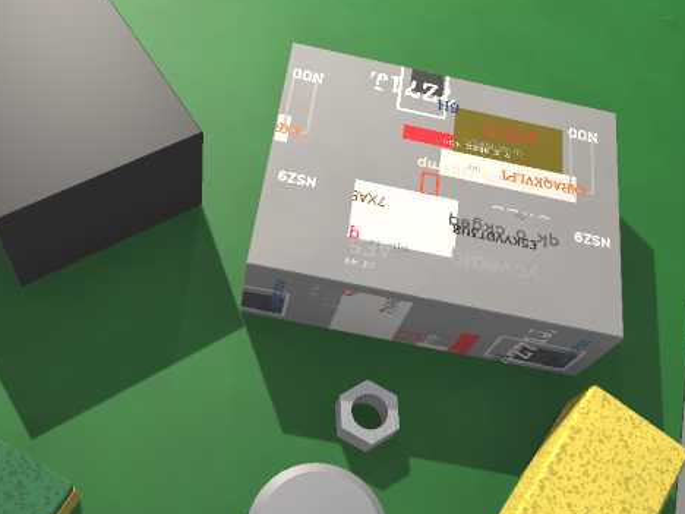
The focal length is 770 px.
Between the nut near x=379, y=403 and the box near x=47, y=109, how far is it? Reply in plain English. I'd say 24.0 cm.
Quick check: how far is point x=442, y=100 from point x=410, y=230? Reply in plain English. 9.7 cm
depth of point x=518, y=497
Reply in plain English. Close to 40.1 cm.
How far would I have to move to get from point x=44, y=410 to point x=81, y=163 in a straight line? Reply in plain English. I'd say 13.3 cm.
Estimate the true distance between point x=631, y=459 and point x=518, y=497. Reply in plain English. The distance is about 6.4 cm.
is the box near x=47, y=109 closer than 95 cm to the camera
(Y/N) Y
the depth at the nut near x=379, y=403? Reply in plain English. Roughly 43.1 cm from the viewpoint.
